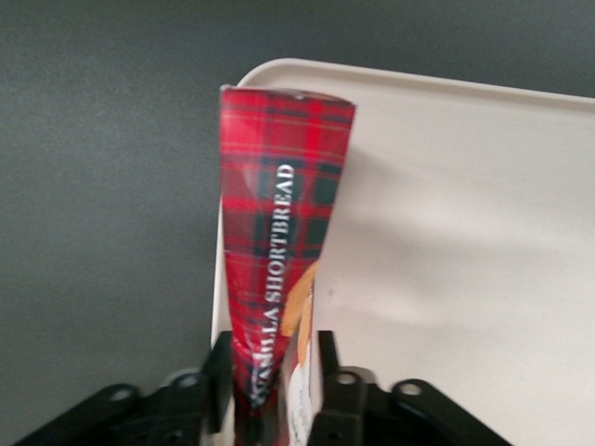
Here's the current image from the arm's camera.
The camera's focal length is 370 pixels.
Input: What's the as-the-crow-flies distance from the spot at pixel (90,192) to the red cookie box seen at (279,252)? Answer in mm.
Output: Around 152 mm, point to point.
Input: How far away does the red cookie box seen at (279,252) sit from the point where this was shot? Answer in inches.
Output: The camera is 4.1 in from the red cookie box seen at (279,252).
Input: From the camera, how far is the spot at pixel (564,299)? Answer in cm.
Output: Looks like 23.1 cm.
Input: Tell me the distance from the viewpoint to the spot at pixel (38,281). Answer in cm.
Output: Estimated at 20.9 cm.
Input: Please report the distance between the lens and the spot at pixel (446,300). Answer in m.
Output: Looks like 0.224 m.
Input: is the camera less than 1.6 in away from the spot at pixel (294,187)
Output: No
